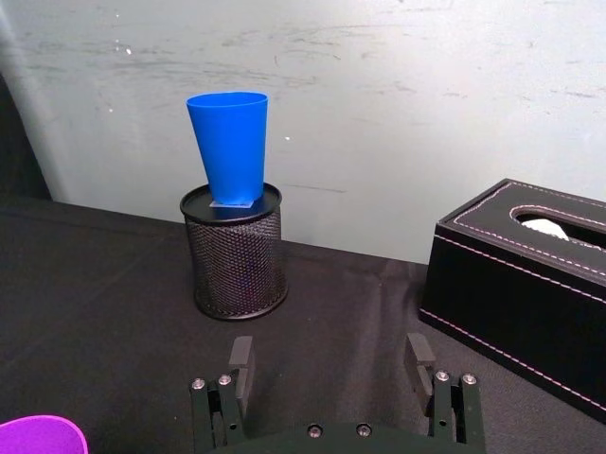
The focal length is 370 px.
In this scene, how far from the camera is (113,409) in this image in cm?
25.0

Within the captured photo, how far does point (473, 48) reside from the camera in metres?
0.502

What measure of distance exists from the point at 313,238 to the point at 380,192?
174 millimetres

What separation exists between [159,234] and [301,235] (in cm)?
35.1

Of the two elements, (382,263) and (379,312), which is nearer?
(379,312)

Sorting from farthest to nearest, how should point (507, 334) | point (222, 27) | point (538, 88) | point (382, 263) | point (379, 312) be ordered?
1. point (222, 27)
2. point (538, 88)
3. point (382, 263)
4. point (379, 312)
5. point (507, 334)

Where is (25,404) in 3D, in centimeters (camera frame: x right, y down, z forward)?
(-19.1, 12.2, 25.5)

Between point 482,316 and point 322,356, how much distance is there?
4.83 inches

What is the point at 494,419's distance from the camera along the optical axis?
0.237 meters

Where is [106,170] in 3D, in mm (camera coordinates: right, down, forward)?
(-465, -135, 880)

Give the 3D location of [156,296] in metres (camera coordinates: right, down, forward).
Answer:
(-0.138, 0.066, 0.353)

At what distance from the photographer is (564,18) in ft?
1.488

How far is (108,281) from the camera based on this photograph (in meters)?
0.375

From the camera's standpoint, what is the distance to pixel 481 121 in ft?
1.772

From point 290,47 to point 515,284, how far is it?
1.639ft

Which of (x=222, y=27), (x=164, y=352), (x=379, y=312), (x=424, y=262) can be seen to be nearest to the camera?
(x=164, y=352)

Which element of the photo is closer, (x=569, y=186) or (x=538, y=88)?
(x=538, y=88)

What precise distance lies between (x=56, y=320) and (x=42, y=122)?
76.5 cm

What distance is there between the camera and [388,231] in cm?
68.5

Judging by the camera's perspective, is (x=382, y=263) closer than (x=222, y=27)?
Yes

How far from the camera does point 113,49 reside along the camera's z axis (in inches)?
28.13

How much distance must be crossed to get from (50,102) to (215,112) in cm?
79.9

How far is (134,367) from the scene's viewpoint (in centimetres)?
28.1
